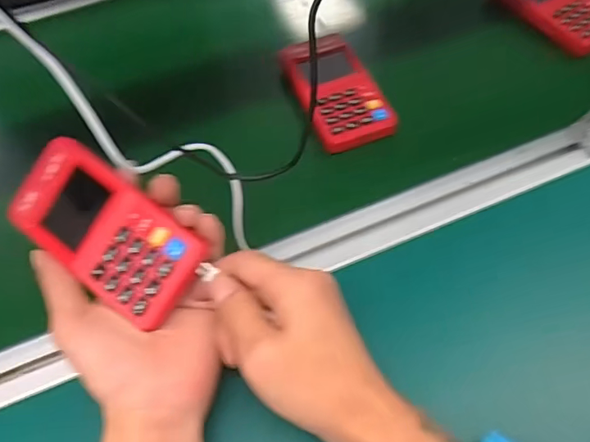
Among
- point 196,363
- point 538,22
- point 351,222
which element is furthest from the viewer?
point 538,22

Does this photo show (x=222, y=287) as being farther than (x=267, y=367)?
Yes

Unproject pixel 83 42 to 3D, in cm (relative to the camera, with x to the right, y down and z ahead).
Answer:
(-23.7, -20.0, 57.0)

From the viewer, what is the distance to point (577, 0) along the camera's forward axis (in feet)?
1.697

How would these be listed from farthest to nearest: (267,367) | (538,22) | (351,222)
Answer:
(538,22) > (351,222) > (267,367)

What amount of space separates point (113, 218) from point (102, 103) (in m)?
0.318

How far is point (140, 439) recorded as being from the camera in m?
0.292

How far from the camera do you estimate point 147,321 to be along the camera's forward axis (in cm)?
32.2

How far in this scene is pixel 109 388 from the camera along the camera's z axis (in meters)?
0.303

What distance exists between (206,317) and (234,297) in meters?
0.032

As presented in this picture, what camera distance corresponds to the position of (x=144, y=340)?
0.319 m

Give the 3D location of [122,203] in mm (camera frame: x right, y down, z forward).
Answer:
(-111, -11, 327)

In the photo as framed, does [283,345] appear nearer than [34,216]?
Yes

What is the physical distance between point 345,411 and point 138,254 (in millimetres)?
159

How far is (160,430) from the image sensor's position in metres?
0.297

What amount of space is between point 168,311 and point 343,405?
0.127 metres

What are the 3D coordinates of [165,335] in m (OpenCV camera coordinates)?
(-0.083, 0.073, 0.325)

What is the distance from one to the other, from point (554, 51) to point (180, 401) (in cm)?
47.5

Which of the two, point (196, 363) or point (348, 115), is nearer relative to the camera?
point (196, 363)

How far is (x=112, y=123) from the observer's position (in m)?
0.603

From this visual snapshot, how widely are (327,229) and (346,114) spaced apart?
0.368 feet

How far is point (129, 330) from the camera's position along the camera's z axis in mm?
320

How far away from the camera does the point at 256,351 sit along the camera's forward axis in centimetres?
27.7
